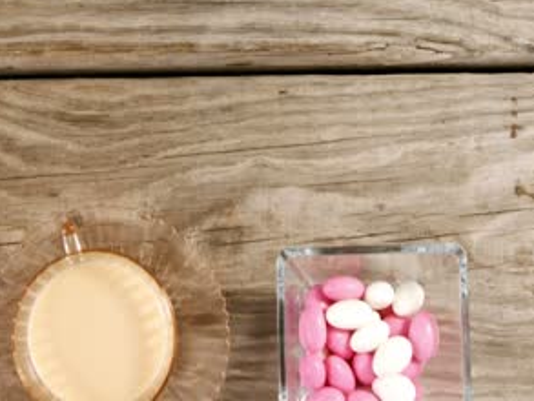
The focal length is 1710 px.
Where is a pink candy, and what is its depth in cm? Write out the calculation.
Location: (423, 336)
Edges: (423, 312), (425, 361)
Size in the image = sqrt((425 - 423)^2 + (361 - 312)^2) = 49 px
Real size ≈ 2.7 cm
Distance = focal length * real size / size in the image = 1710 * 2.7 / 49 = 94.2 cm
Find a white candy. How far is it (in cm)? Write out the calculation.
Location: (350, 314)
Edges: (325, 316), (378, 314)
Size in the image = sqrt((378 - 325)^2 + (316 - 314)^2) = 53 px
Real size ≈ 3.0 cm
Distance = focal length * real size / size in the image = 1710 * 3.0 / 53 = 96.8 cm
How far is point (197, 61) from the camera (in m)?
1.023
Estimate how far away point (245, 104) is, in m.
1.018
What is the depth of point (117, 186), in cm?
101.8
